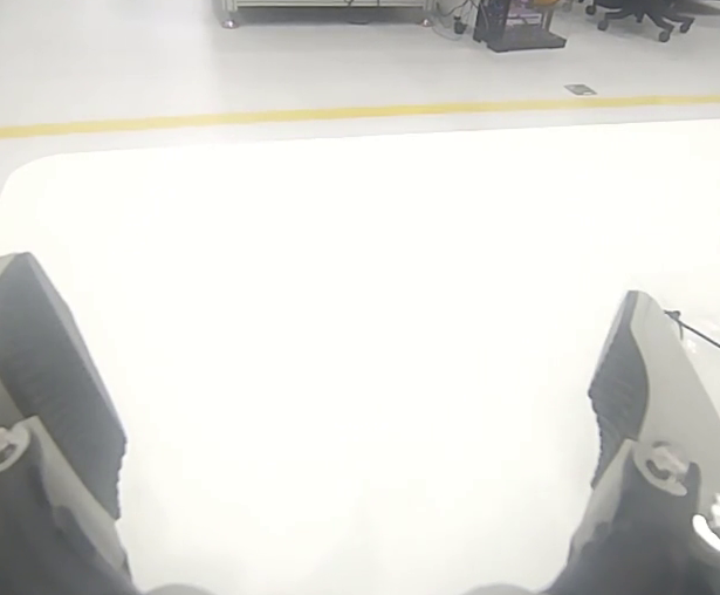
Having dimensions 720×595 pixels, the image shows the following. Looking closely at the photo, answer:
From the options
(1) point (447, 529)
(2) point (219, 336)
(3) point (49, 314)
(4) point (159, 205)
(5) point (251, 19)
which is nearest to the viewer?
(3) point (49, 314)

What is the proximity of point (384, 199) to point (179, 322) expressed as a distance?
244mm

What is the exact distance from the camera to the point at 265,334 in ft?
1.319

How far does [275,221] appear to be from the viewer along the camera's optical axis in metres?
0.509

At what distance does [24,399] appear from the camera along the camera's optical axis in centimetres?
8.3

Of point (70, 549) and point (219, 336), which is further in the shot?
point (219, 336)

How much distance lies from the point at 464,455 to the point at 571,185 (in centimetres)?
38.2

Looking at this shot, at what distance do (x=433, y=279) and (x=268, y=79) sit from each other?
2.364 meters

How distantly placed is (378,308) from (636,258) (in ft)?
0.848

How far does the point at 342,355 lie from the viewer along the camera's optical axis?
1.291 ft

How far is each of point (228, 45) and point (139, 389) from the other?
9.508 ft

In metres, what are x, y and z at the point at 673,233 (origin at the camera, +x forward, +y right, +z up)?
(0.553, 0.312, 0.063)

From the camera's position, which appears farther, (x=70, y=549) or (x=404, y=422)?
(x=404, y=422)

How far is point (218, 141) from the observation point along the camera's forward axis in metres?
2.050

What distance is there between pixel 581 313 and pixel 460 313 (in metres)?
0.099

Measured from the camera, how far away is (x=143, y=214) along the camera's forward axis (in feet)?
1.641

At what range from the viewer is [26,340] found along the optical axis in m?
0.092

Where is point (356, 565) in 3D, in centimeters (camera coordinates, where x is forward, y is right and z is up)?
(28.7, -0.2, -13.5)

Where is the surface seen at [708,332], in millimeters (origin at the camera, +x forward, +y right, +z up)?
(446, 278, -28)

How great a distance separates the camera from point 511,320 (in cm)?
43.7

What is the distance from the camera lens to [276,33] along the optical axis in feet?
10.056

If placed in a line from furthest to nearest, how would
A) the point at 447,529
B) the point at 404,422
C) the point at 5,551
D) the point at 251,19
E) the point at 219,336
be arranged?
the point at 251,19 > the point at 219,336 > the point at 404,422 > the point at 447,529 > the point at 5,551

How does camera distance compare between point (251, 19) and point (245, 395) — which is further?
point (251, 19)
